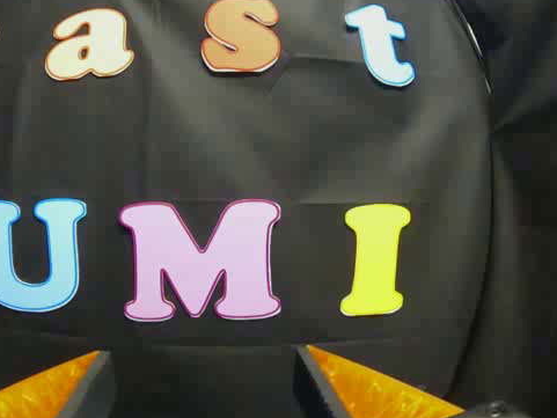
Depth reading at pixel (445, 51)? -> Roughly 97.4 centimeters
How much distance separates the camera from pixel (187, 48)? -> Roughly 85.7 centimeters
Distance from camera: which is greater, pixel (459, 34) or pixel (65, 306)? -> Pixel (459, 34)
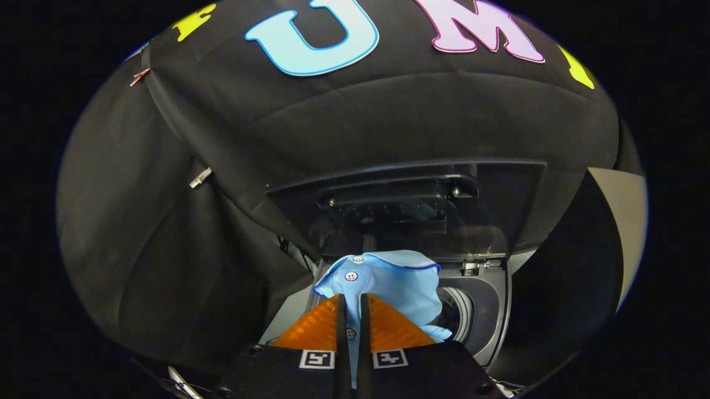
Depth reading at pixel (406, 186)? -> Roughly 21.8 centimeters
How much distance separates the camera from pixel (292, 199)? -> Roughly 28.0 centimeters
Distance from camera: which is greater, pixel (218, 106) or pixel (221, 276)? -> Pixel (221, 276)
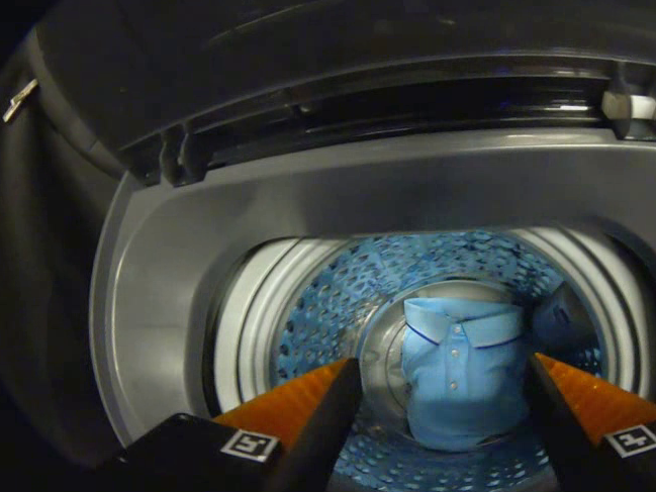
Depth reading at pixel (517, 133)? -> Roughly 10.3 centimeters
How much distance separates the camera from pixel (635, 35)? -> Roughly 5.6 centimeters
Distance from camera: which is greater, pixel (216, 128) or pixel (627, 45)? -> Pixel (216, 128)
